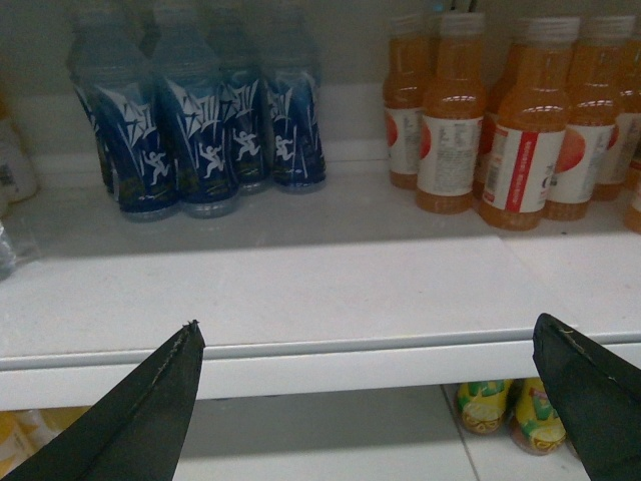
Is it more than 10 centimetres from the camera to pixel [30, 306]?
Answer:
Yes.
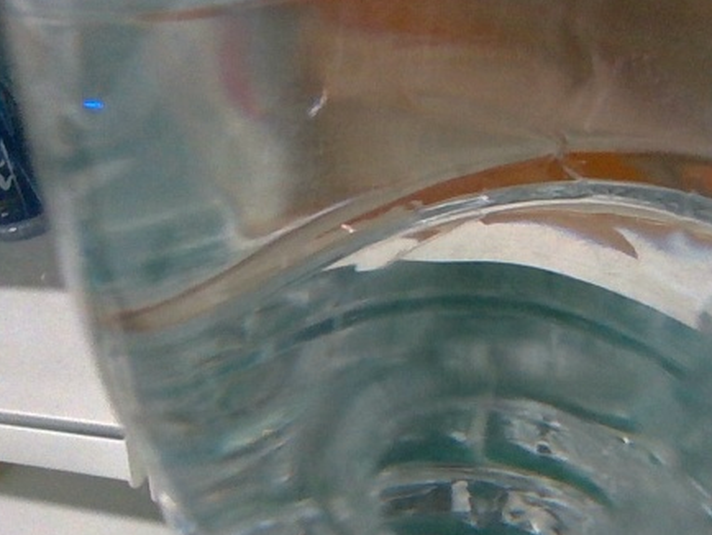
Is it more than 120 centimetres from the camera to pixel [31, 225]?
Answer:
No.
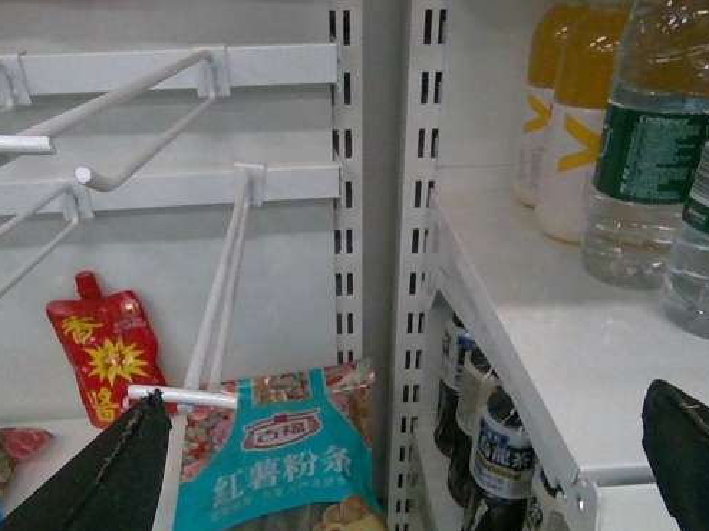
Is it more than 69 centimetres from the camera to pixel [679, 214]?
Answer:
No.
